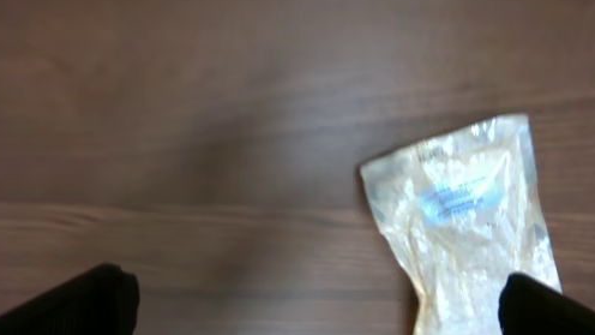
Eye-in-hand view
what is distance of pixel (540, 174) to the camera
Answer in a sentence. It's roughly 0.354 m from the lens.
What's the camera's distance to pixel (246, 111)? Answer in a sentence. The camera is 0.338 m from pixel (246, 111).
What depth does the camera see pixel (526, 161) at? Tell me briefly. About 0.318 m.
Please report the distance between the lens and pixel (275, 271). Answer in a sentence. It's about 0.348 m away.
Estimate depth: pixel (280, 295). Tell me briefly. Roughly 0.350 m.
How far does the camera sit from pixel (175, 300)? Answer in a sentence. Pixel (175, 300) sits about 0.345 m away.
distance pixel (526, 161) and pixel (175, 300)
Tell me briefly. 0.322 m or so.
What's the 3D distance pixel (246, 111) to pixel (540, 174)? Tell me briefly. Just about 0.278 m.
